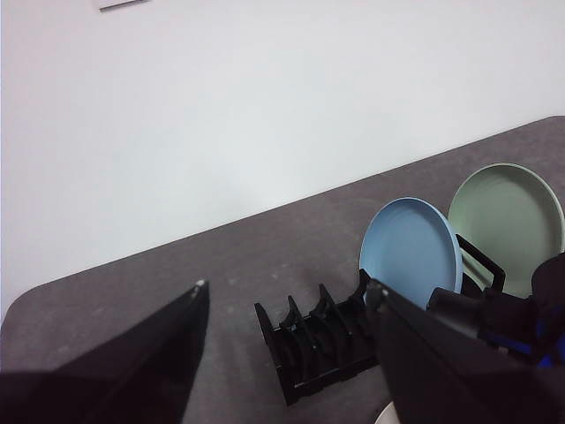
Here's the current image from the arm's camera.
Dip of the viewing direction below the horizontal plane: 33°
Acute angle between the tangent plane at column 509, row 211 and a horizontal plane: 66°
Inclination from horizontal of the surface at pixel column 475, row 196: 72°
